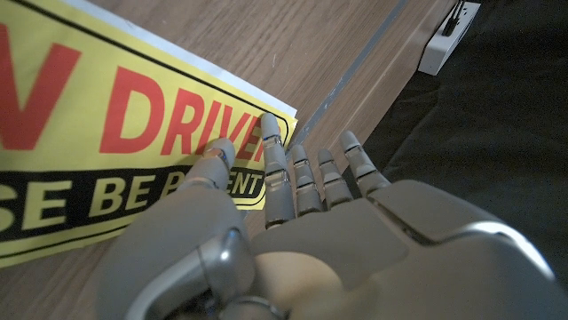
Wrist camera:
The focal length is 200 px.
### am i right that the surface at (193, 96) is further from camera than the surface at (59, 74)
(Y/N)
Y

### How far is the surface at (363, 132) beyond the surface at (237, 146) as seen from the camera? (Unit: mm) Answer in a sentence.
The additional distance from the camera to the surface at (363, 132), beyond the surface at (237, 146), is 180 millimeters.

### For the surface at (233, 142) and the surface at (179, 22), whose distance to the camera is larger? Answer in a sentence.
In terms of distance to the camera, between the surface at (233, 142) and the surface at (179, 22) the larger belongs to the surface at (233, 142).

